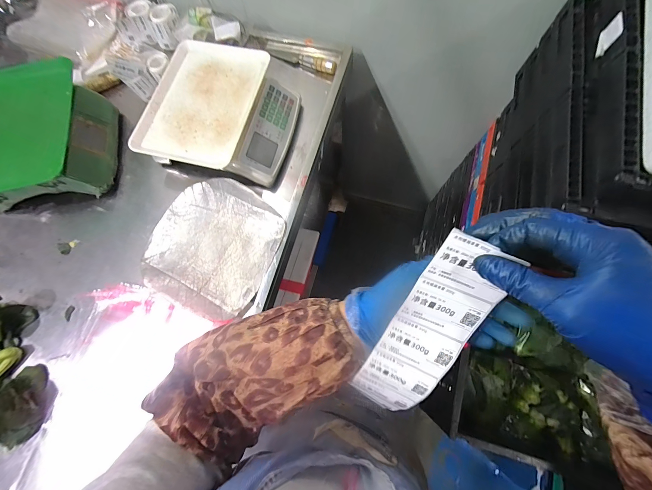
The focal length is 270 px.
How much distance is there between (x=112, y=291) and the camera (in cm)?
52.1

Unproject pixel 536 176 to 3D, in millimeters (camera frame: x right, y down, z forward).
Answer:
(342, -110, 445)

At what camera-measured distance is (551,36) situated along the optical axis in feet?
1.564

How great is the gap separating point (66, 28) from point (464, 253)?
123.9cm

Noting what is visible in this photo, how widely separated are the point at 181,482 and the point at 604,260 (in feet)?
1.083

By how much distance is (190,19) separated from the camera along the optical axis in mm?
635

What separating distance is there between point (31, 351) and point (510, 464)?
1604mm

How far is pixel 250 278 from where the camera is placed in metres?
0.528

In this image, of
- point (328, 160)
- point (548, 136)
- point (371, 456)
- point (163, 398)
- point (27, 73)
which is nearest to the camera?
point (163, 398)

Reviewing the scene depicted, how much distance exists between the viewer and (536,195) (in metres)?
0.436

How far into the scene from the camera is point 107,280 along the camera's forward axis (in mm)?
548

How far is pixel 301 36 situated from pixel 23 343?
0.904m

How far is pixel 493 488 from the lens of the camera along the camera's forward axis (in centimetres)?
110.2

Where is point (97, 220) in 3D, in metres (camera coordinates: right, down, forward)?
(-0.493, -0.052, 0.592)

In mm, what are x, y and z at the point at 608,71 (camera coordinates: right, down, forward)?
(392, -241, 380)

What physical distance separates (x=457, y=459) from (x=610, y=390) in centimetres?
127.2

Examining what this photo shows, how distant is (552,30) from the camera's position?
477mm

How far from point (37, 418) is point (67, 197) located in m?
0.417

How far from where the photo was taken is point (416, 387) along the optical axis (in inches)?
9.84

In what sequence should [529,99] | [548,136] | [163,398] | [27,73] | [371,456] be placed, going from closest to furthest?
[163,398]
[371,456]
[548,136]
[529,99]
[27,73]

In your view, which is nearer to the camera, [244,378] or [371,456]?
[244,378]

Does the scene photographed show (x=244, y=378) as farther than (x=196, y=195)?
No

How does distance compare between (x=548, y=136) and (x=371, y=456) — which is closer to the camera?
(x=371, y=456)
